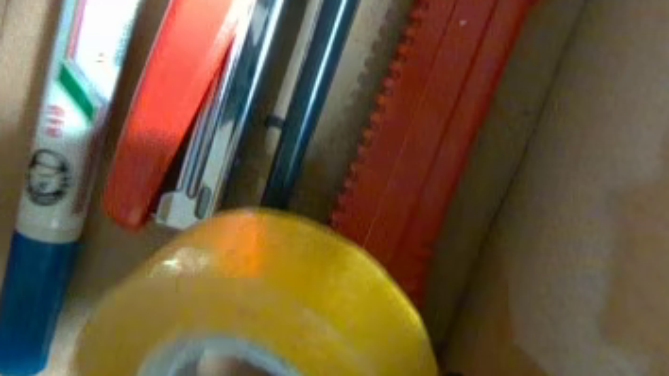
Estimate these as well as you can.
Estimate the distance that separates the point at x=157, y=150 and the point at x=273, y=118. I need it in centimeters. Just about 2.4 cm.
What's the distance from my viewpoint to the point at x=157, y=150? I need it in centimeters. 12.4 cm or so.
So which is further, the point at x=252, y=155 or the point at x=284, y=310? the point at x=252, y=155
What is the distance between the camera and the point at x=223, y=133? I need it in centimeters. It's about 12.5 cm away.
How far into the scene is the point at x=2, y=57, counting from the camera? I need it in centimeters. It's 14.1 cm away.
